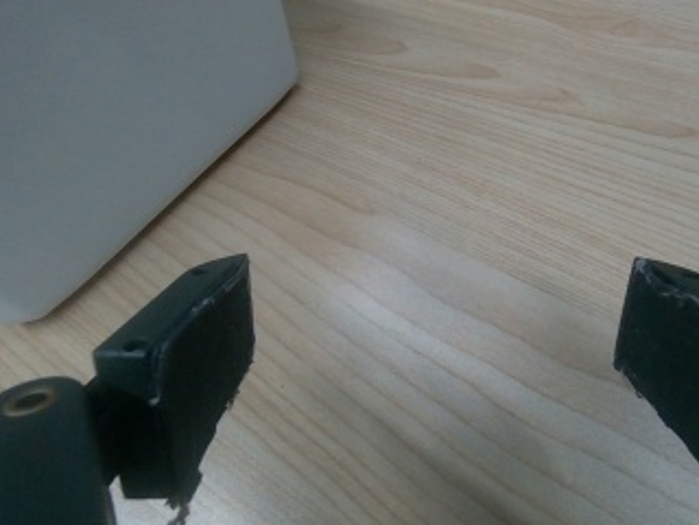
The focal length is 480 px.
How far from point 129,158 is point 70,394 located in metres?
0.122

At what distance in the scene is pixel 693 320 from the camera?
71mm

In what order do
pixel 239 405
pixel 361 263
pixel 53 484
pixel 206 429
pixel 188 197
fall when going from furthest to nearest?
pixel 188 197 → pixel 361 263 → pixel 239 405 → pixel 206 429 → pixel 53 484

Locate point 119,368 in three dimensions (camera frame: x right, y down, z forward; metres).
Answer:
(-0.030, 0.014, 0.064)

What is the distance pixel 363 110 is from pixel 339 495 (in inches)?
6.09

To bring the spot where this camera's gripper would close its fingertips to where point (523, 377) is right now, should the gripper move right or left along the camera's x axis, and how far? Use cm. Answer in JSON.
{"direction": "right", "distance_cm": 3.2}

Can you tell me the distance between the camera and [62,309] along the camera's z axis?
0.176 metres

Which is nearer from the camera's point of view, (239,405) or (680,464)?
(680,464)

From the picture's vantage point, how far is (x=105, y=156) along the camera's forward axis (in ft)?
0.522

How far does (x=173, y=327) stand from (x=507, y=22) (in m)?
0.232

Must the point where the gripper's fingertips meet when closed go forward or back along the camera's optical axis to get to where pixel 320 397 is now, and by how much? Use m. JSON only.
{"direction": "forward", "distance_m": 0.029}

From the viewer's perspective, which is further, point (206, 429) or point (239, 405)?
point (239, 405)

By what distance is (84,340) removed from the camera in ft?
0.547

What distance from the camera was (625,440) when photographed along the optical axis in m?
0.118

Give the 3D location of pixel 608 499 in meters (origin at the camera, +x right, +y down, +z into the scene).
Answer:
(0.064, 0.059, 0.112)

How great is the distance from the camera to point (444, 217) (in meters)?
0.169

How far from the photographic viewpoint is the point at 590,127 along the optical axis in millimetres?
182

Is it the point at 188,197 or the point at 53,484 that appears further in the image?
the point at 188,197

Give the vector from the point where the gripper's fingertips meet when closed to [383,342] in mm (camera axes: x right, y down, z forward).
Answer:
(-7, 18, 35)

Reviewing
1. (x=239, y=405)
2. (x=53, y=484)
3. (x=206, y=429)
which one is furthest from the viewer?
(x=239, y=405)

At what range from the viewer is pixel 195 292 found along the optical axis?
7.9 cm

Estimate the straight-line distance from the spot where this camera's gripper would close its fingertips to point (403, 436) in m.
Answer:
0.046

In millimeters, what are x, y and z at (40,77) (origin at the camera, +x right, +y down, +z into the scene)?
(-82, -50, 134)

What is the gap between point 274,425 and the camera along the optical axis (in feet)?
0.454

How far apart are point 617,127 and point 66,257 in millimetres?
206

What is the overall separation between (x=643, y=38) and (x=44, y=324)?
0.274 meters

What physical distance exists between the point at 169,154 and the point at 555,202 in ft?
0.463
